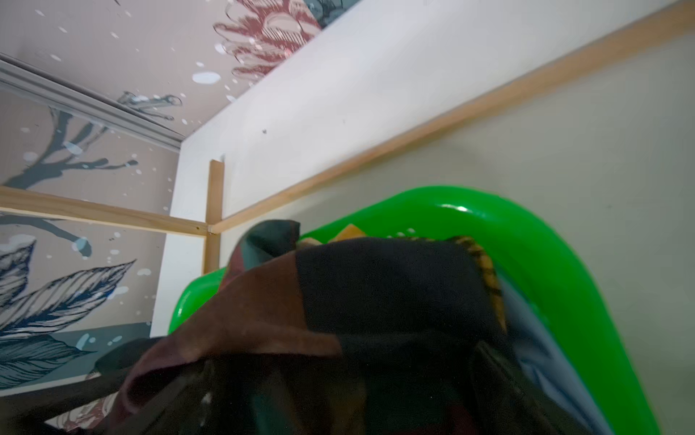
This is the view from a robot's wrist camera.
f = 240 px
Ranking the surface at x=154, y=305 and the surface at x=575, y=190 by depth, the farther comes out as the surface at x=154, y=305.
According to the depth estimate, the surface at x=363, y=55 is 32.0 cm from the camera.
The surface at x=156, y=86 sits 54.4 cm from the camera.
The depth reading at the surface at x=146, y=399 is 7.6 cm.
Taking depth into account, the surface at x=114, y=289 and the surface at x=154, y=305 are 9.0 cm apart.
